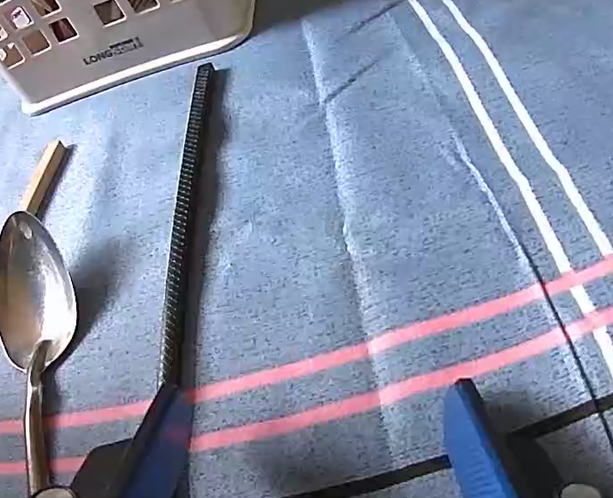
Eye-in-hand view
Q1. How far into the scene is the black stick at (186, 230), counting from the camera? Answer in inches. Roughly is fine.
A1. 7 inches

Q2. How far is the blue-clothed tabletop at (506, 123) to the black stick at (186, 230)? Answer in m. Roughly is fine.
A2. 0.11 metres

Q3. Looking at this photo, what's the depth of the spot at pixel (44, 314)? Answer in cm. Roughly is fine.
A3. 17 centimetres

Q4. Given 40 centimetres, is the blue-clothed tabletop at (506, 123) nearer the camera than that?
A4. yes

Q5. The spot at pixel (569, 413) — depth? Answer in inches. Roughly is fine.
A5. 5 inches

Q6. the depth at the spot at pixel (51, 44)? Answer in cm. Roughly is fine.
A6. 24 centimetres

